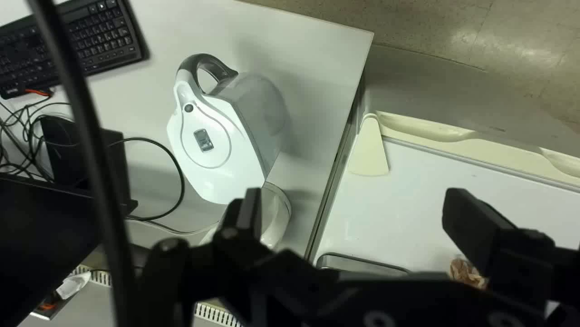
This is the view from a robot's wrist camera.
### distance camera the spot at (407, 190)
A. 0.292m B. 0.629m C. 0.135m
B

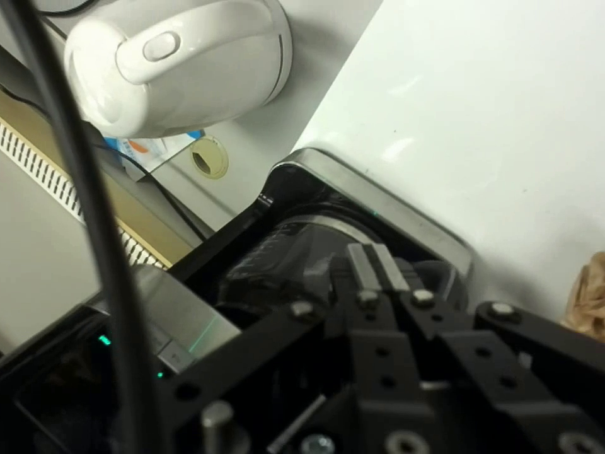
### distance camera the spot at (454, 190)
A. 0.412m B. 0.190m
A

